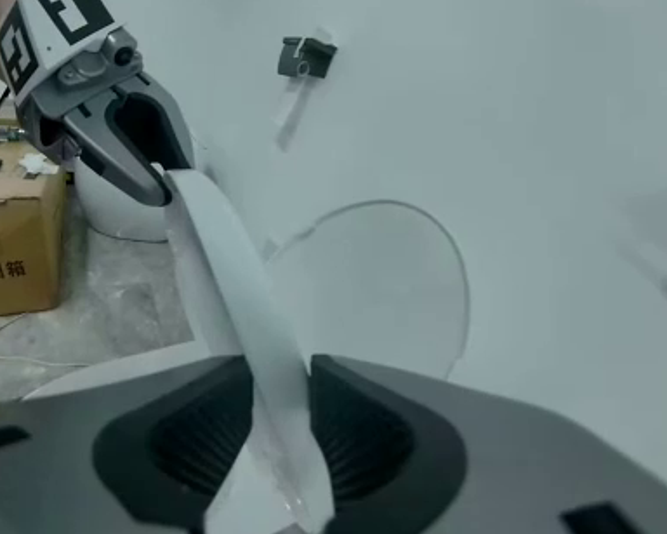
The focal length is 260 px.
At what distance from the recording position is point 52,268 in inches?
22.65

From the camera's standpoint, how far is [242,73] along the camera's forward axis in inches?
40.09

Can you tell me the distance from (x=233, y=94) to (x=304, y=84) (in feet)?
1.916

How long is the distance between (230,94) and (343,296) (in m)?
1.292

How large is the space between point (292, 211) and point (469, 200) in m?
0.574

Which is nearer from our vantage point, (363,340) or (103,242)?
(363,340)

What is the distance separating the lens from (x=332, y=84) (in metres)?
0.705

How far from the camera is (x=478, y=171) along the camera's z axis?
509mm

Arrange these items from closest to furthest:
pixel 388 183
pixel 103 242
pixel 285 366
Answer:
pixel 285 366 < pixel 388 183 < pixel 103 242

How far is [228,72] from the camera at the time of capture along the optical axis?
1.103 metres

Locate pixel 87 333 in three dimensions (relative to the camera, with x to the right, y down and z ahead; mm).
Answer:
(-838, 272, 673)

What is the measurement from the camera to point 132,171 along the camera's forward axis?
14.9cm

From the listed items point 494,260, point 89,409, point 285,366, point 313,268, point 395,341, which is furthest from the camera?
point 494,260

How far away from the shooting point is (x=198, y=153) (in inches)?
40.34

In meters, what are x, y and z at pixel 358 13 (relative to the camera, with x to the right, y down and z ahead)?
(0.119, -0.759, 0.592)

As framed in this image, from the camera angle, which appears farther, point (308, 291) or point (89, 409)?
point (308, 291)

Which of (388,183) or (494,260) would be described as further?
(388,183)

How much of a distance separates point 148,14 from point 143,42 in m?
0.167

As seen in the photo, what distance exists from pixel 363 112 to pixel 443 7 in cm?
34.7

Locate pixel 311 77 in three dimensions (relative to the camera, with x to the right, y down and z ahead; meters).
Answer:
(-0.049, -0.636, 0.748)

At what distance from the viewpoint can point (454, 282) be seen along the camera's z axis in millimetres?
309

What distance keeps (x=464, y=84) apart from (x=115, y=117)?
0.650m

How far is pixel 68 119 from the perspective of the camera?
105 mm
